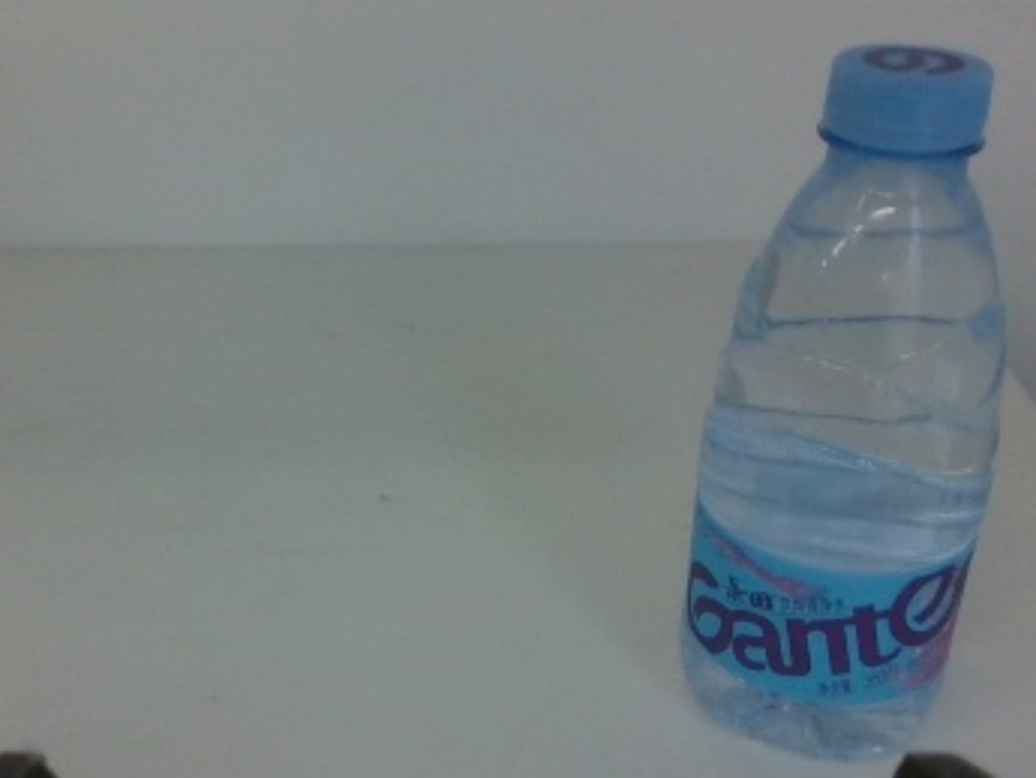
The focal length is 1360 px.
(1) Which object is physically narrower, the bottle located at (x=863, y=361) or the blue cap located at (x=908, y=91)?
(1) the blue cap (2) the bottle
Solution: (1)
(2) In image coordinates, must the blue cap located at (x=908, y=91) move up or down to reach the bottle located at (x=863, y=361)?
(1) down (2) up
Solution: (1)
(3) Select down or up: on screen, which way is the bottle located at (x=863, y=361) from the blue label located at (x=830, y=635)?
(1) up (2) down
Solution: (1)
